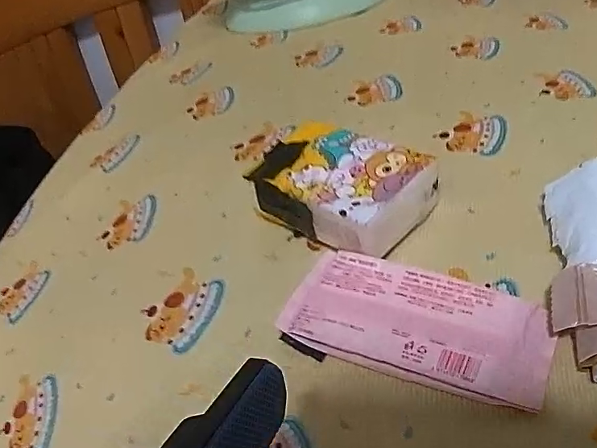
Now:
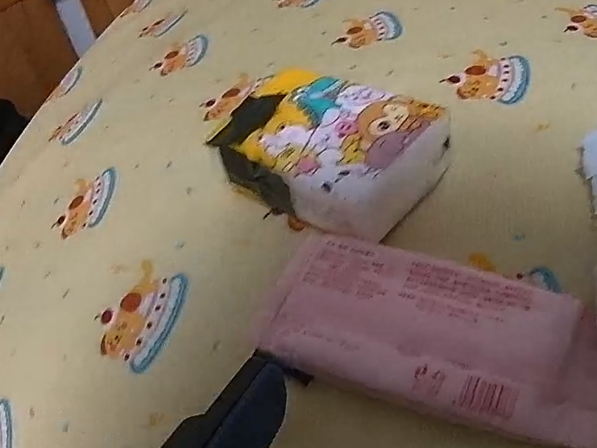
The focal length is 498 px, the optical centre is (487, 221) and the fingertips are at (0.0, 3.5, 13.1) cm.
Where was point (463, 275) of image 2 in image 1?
[444, 282]
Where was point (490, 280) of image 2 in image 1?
[464, 285]
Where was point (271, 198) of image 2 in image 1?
[295, 223]
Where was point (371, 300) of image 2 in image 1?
[374, 297]
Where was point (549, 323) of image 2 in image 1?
[508, 315]
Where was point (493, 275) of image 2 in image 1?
[467, 282]
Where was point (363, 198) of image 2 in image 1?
[370, 223]
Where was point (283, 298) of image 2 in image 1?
[304, 297]
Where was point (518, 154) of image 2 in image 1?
[493, 194]
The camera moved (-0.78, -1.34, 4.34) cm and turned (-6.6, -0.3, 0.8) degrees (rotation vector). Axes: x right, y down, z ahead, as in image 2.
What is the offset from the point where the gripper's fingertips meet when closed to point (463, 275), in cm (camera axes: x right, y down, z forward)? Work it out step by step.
Same point in image 1: (444, 282)
Lens distortion: small
Without the rotation = (444, 282) rotated by (6.6, 0.3, -0.8) degrees = (447, 225)
Shift in y = 225 − 275 = -50 px
Pixels from centre = 225 − 221 = 4 px
Depth = (focal length × move down − pixels from centre × move ahead) / shift = (498 × (-1.34) − 4 × 4.34) / (-50) = (-667.32 − 17.36) / (-50) = -684.68 / (-50) = 13.7 cm
Right of the camera = (x − centre x) × depth / focal length = (463 − 487) × 13.7 / 498 = -0.7 cm
Down from the camera = (y − centre y) × depth / focal length = (275 − 221) × 13.7 / 498 = 1.5 cm
From the fingertips = (right, down, depth) − fingertips = (-0.7, 1.5, 13.7) − (0.0, 3.5, 13.1) = (-0.7, -2.0, 0.6) cm
Between the fingers? maybe
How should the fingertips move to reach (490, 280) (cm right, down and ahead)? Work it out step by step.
Same point in image 1: (464, 285)
Lens distortion: small
Without the rotation = (464, 285) rotated by (6.6, 0.3, -0.8) degrees = (467, 228)
Shift in y = 228 − 280 = -52 px
Pixels from centre = 228 − 221 = 7 px
Depth = (focal length × move down − pixels from centre × move ahead) / shift = (498 × (-1.34) − 7 × 4.34) / (-52) = (-667.32 − 30.38) / (-52) = -697.7 / (-52) = 13.4 cm
Right of the camera = (x − centre x) × depth / focal length = (490 − 487) × 13.4 / 498 = 0.1 cm
Down from the camera = (y − centre y) × depth / focal length = (280 − 221) × 13.4 / 498 = 1.6 cm
From the fingertips = (right, down, depth) − fingertips = (0.1, 1.6, 13.4) − (0.0, 3.5, 13.1) = (0.1, -1.9, 0.3) cm
Between the fingers? maybe
